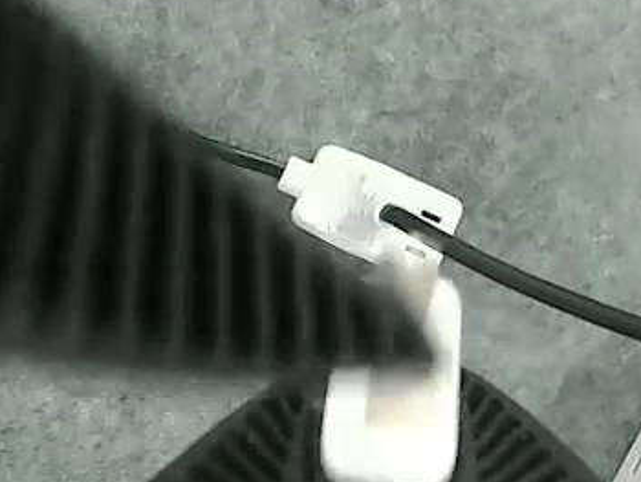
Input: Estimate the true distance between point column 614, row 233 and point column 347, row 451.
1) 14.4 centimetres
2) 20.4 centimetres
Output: 2) 20.4 centimetres
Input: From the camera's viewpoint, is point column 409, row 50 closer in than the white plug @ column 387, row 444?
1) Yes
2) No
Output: 2) No
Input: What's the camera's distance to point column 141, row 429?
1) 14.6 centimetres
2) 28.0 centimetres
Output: 2) 28.0 centimetres
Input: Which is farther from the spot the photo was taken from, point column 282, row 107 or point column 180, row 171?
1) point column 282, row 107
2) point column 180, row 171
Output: 1) point column 282, row 107
